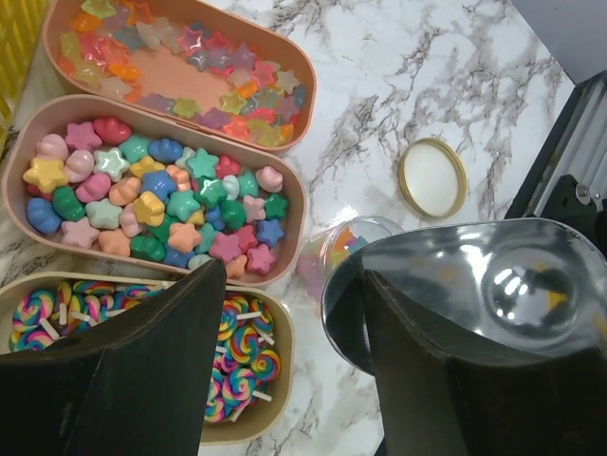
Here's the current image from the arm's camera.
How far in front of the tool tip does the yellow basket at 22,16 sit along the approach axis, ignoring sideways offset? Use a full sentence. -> Projected onto the approach axis, the distance from the fingertips to the yellow basket comes to 173mm.
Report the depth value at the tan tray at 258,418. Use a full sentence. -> The tan tray at 258,418 lies at roughly 259mm from the camera.
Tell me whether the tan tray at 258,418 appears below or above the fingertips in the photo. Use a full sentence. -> In the photo, the tan tray at 258,418 is below the fingertips.
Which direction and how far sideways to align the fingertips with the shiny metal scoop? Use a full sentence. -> Laterally, the shiny metal scoop lies away from the gripper tips by 98mm right.
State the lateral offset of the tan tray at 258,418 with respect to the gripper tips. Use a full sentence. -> The side offset from the fingertips to the tan tray at 258,418 works out to 27mm left.
